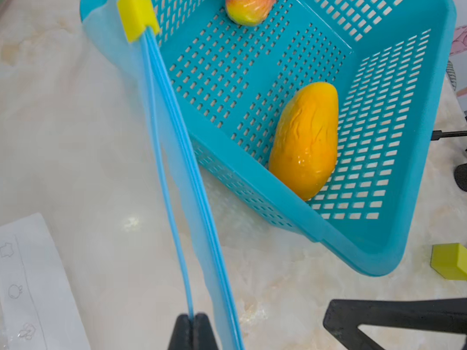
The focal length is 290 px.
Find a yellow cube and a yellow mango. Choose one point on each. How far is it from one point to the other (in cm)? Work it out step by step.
Yellow cube: at (453, 260), depth: about 34.1 cm
Yellow mango: at (307, 139), depth: about 26.6 cm
Offset in the image plane: about 23.7 cm
Depth offset = 34.1 - 26.6 = 7.5 cm
Straight-line distance = sqrt(offset in the image plane^2 + depth offset^2) = sqrt(23.7^2 + 7.5^2) = 24.9 cm
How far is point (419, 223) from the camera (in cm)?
37.4
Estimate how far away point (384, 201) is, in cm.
22.8
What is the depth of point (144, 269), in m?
0.240
